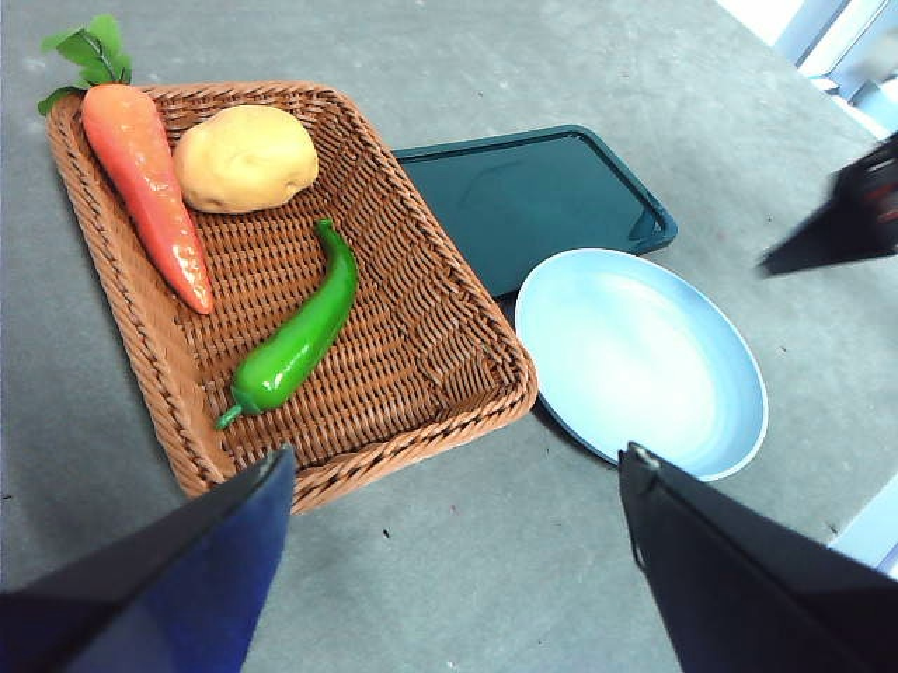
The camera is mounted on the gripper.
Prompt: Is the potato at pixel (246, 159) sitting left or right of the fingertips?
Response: left

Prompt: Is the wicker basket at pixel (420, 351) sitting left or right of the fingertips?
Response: left

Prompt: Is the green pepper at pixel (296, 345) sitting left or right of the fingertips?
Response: left

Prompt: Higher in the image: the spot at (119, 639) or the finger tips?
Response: the finger tips

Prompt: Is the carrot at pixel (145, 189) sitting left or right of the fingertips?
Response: left

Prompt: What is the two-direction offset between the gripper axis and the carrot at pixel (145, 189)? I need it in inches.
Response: 7 in to the left, then 1 in up

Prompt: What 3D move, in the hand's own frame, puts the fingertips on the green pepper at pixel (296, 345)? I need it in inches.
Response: 4 in to the left, then 2 in down, then 8 in forward

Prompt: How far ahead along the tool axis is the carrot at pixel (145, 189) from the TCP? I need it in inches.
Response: 10 in

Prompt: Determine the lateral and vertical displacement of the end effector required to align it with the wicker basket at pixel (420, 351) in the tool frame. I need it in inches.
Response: 1 in to the left, then 3 in down

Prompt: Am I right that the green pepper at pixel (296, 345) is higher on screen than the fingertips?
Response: yes

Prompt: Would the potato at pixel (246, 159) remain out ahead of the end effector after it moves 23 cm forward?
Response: yes

